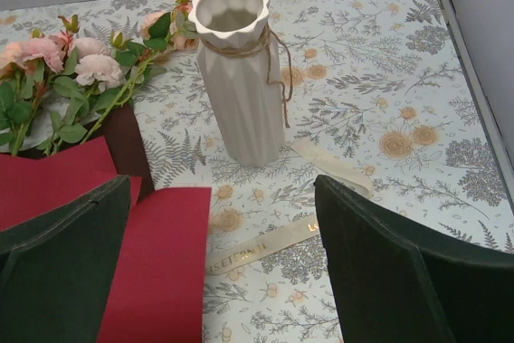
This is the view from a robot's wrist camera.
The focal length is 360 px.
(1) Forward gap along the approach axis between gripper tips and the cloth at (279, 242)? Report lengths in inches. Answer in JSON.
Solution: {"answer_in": 3.8}
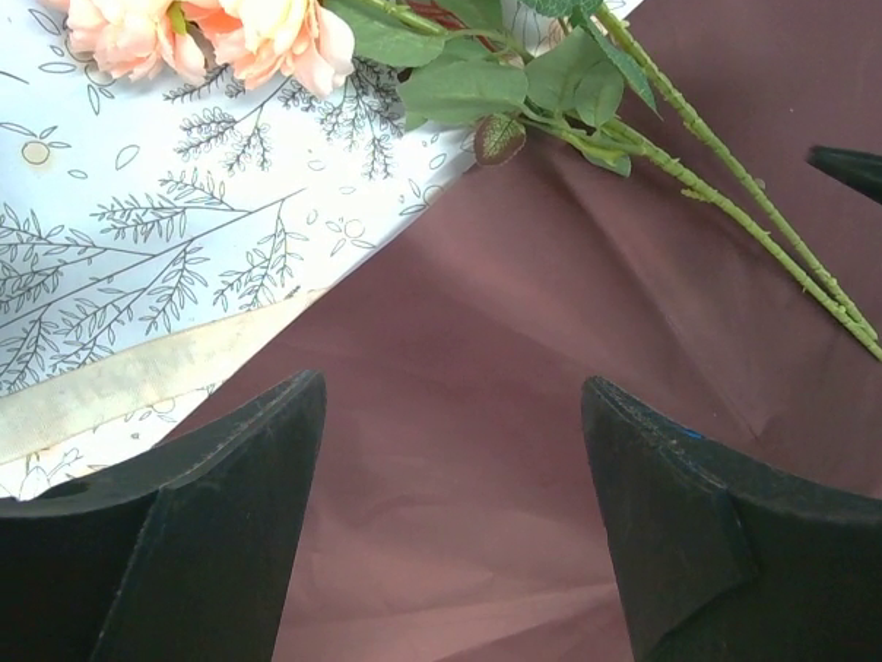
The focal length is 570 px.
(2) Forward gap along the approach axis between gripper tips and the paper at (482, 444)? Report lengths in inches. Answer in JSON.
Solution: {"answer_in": 1.8}
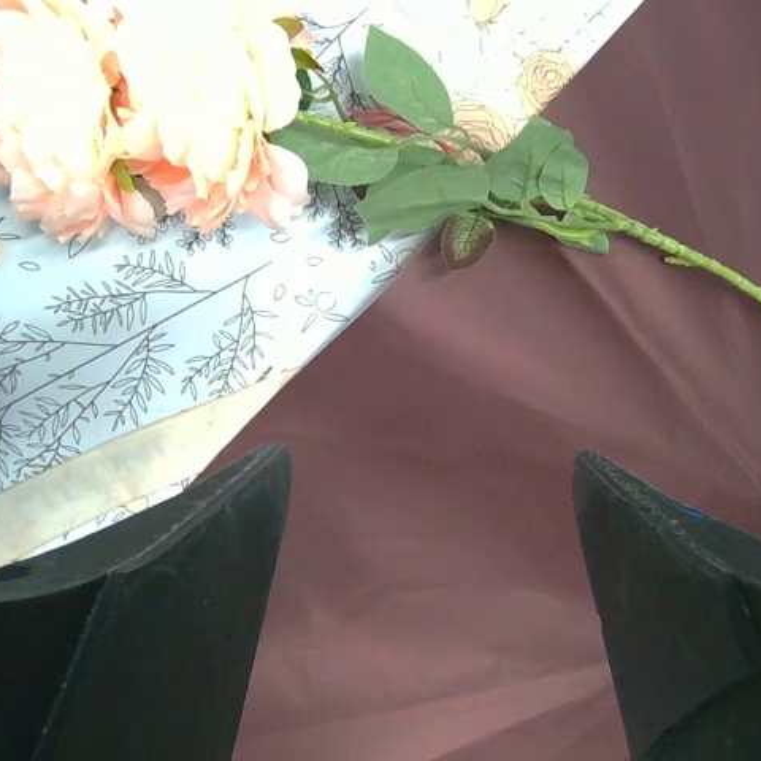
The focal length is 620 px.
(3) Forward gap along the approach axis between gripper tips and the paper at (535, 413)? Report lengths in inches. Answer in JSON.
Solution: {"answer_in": 3.4}
